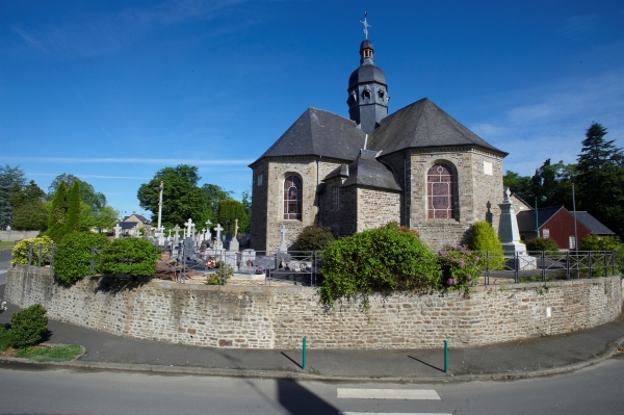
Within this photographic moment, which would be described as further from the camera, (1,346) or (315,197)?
(315,197)

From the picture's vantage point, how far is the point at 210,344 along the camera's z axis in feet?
29.3

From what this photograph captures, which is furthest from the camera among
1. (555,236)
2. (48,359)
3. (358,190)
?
(555,236)

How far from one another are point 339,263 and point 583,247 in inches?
600

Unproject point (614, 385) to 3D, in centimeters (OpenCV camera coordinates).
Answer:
(638, 375, 723)

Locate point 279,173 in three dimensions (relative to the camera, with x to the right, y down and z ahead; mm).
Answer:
(-1941, -2034, 20312)

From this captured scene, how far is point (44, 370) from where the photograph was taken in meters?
7.43

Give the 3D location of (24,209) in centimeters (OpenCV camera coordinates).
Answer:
(-4218, 31, 5028)

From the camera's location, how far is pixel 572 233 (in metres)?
31.7

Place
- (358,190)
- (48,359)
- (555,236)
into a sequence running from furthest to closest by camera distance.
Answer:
(555,236)
(358,190)
(48,359)

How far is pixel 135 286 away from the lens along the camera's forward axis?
971 cm

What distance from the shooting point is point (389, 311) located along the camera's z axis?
8969 mm

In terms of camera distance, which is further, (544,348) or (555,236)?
(555,236)

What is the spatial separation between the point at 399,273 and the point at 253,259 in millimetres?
5782

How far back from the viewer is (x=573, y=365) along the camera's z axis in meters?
8.16

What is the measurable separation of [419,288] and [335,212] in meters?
10.0

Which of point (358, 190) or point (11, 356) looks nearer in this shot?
point (11, 356)

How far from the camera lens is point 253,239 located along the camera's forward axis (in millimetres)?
21406

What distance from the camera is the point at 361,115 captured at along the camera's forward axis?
2577 cm

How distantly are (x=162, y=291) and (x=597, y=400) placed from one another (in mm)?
9974

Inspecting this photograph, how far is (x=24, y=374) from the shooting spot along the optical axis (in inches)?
282

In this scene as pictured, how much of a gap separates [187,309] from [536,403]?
8.03m

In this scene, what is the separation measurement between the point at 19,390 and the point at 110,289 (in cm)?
404
